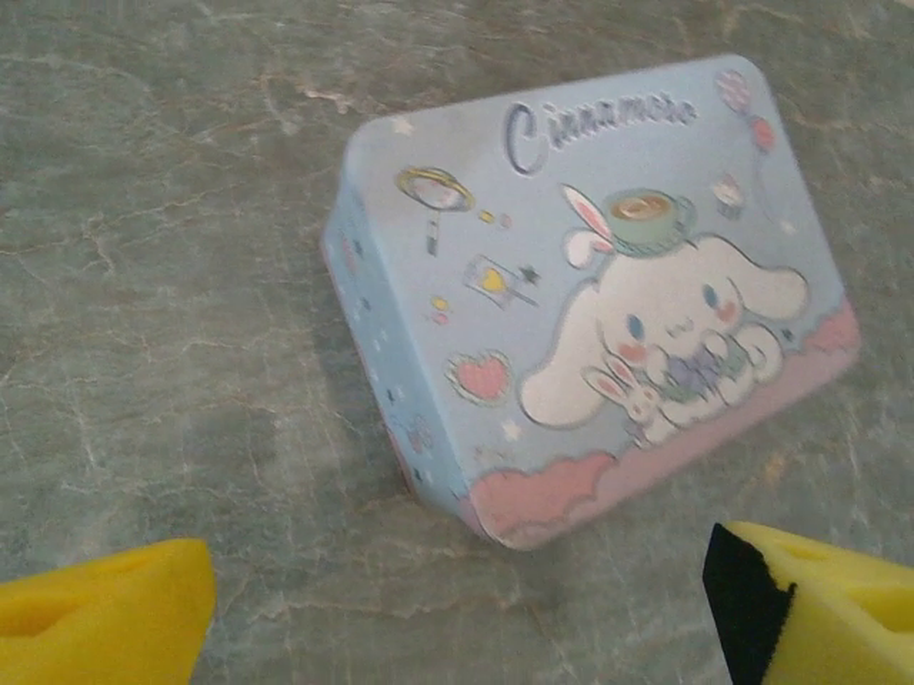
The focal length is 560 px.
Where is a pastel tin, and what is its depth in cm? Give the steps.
Position in the image: (586, 274)
Endpoints: (518, 93), (660, 479)
Apparent size = √((660 − 518)² + (479 − 93)²) = 411 px
Actual size ≈ 12.8 cm
Depth = focal length × actual size / apparent size = 560 × 12.8 / 411 = 17.4 cm
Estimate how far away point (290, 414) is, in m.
0.209
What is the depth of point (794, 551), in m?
0.080
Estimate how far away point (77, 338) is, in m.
0.189
